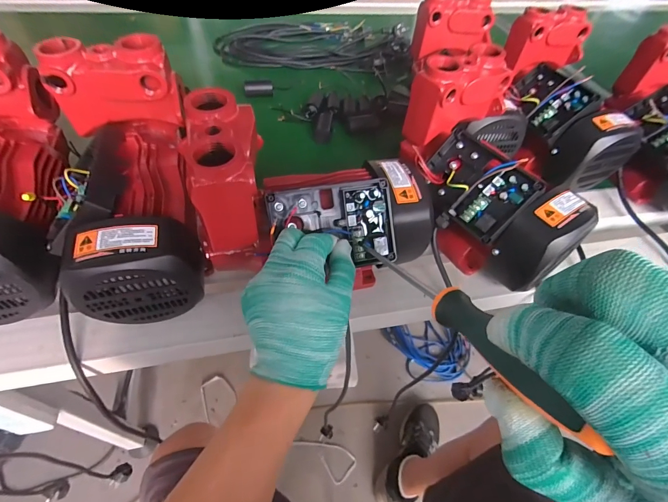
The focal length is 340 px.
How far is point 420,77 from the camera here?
0.373 meters

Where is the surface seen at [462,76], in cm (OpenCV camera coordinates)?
(14.2, -19.2, 37.0)

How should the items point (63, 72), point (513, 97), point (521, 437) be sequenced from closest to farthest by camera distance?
1. point (521, 437)
2. point (63, 72)
3. point (513, 97)

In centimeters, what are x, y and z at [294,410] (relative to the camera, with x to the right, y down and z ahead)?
(-3.0, 12.3, 26.1)

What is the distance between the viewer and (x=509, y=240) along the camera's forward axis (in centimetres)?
38.1

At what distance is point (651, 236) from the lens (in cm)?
50.3

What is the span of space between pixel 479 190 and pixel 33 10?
206.8cm

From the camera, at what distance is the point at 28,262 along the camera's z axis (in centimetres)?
31.9

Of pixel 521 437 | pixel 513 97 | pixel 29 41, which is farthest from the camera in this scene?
pixel 29 41

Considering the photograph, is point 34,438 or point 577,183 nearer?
point 577,183

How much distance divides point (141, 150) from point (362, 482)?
3.162 feet

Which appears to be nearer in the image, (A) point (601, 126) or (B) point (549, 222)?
(B) point (549, 222)

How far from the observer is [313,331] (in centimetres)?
25.9

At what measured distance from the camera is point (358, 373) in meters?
1.061

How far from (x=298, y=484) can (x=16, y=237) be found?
883 mm

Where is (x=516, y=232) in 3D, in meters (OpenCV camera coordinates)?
(0.202, -0.021, 0.372)

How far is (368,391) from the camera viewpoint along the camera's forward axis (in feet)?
3.446

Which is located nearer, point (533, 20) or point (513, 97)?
point (533, 20)

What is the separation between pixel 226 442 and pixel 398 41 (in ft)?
2.973

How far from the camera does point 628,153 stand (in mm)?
523

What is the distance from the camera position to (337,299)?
279 mm

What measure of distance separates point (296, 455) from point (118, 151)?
35.01 inches

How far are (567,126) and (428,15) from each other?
10.85 inches
